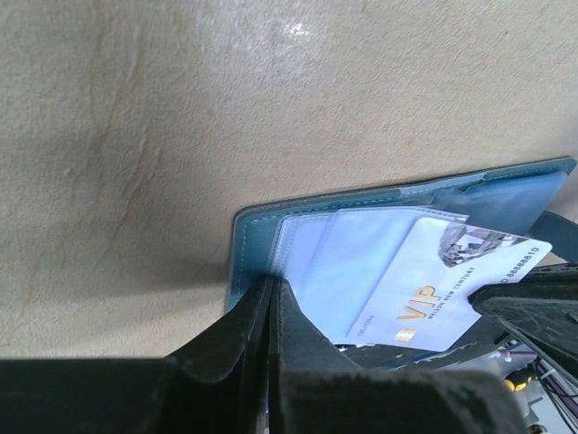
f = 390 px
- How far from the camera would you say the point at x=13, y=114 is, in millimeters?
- ~73 millimeters
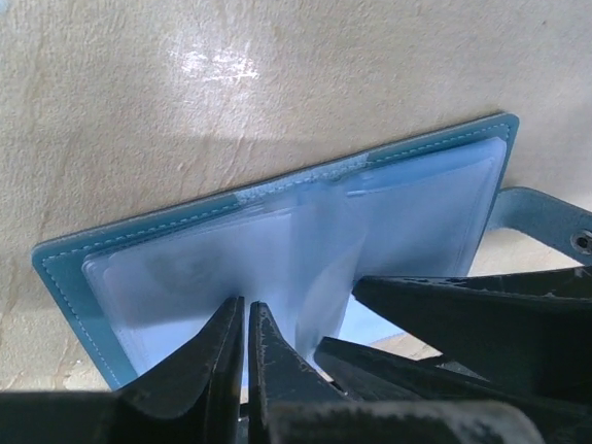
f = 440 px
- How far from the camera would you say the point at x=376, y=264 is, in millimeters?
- ~168 millimeters
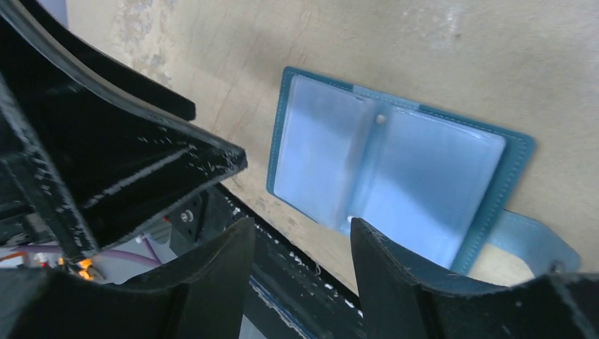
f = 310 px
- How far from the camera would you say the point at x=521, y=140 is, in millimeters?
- ~147 millimeters
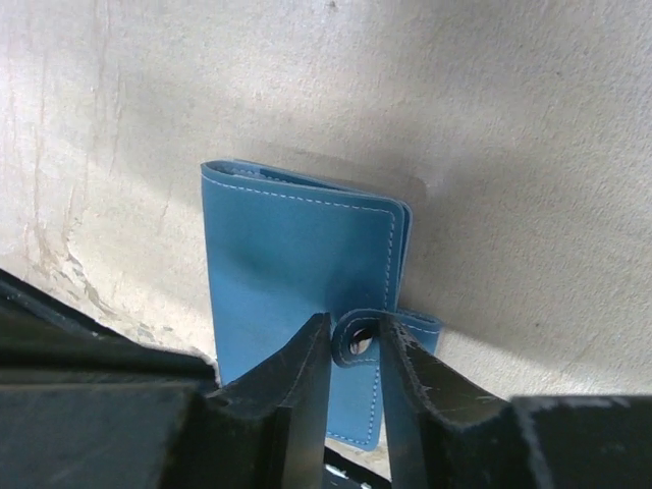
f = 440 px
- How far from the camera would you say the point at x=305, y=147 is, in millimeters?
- ~153 millimeters
